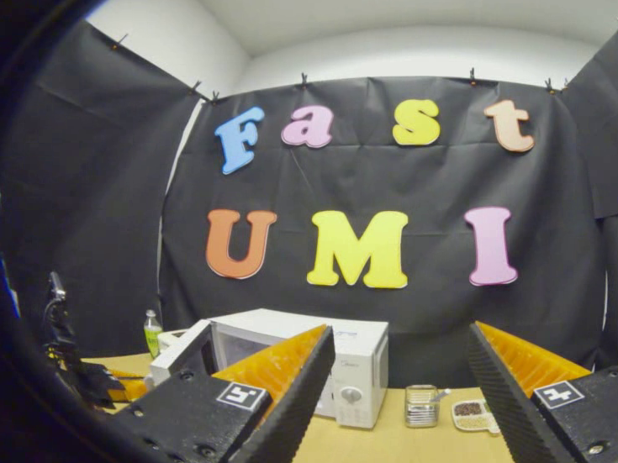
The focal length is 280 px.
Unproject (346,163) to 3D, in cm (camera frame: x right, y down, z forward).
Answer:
(13.3, -28.7, 97.1)

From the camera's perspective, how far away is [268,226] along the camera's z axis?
101.0 centimetres

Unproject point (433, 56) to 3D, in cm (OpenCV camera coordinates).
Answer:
(59.0, -110.1, 106.8)

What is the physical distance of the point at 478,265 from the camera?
69.1 centimetres

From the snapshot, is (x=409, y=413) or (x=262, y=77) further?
(x=262, y=77)

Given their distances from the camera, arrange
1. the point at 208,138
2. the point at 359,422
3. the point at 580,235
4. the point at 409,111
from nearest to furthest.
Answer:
the point at 359,422 < the point at 580,235 < the point at 409,111 < the point at 208,138

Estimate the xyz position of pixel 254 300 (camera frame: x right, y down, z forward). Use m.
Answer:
(-0.215, 0.285, 0.968)

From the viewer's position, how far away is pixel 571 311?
1.670 feet

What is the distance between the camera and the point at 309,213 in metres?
0.984

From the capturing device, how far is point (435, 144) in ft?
2.790

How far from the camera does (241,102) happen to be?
3.802 feet

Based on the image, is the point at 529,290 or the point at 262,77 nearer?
the point at 529,290

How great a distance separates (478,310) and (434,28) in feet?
6.236

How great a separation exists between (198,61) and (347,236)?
1561 millimetres

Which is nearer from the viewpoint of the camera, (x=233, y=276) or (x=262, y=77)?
(x=233, y=276)

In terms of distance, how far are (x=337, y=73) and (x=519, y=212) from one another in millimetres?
1150

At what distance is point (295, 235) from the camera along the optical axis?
97.9 centimetres

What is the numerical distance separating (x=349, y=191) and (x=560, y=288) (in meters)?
0.828

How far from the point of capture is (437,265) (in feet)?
2.458

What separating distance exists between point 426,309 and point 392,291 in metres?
0.127

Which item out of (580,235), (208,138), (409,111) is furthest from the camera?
(208,138)

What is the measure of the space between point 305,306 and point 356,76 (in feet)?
4.036

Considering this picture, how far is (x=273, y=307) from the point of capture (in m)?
0.947
